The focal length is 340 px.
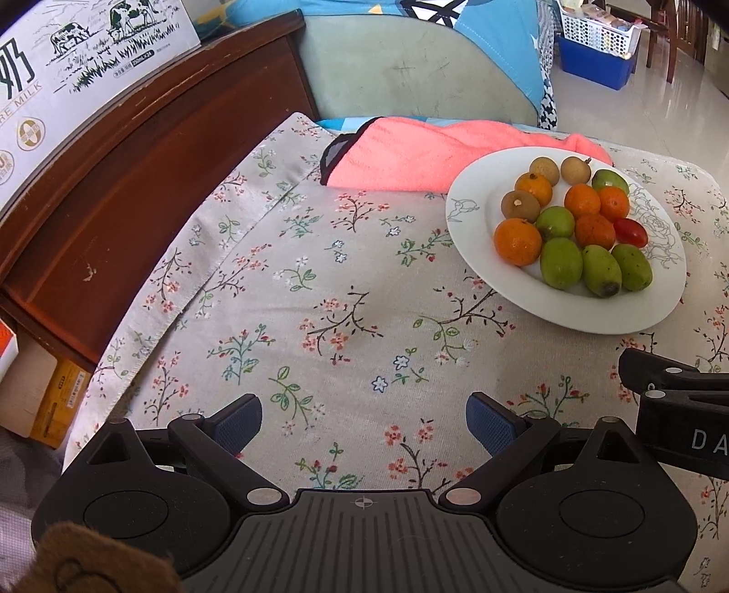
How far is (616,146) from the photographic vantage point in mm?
283

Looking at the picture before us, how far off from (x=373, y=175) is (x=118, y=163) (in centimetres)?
23.1

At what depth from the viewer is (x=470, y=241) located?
22.5cm

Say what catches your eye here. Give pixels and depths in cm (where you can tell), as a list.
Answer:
- plate [469, 205]: 24.5 cm
- dark wooden cabinet [137, 160]: 22.9 cm
- milk carton box [69, 69]

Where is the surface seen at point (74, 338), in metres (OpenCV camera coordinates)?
(-0.257, 0.020, 0.219)

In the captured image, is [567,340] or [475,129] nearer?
[567,340]

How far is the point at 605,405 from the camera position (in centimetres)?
15.5

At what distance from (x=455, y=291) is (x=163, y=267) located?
0.810 ft

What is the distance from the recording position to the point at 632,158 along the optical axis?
10.53 inches

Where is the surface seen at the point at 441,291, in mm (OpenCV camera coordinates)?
(51, -16, 222)

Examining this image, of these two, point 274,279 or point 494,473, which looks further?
point 274,279

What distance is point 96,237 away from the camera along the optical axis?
0.218 meters

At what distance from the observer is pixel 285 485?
0.575ft

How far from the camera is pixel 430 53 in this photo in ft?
1.032

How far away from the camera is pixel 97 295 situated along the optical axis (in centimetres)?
23.2

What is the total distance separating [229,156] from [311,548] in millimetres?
379

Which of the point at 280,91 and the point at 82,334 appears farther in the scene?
the point at 280,91

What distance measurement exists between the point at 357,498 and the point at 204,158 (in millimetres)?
350
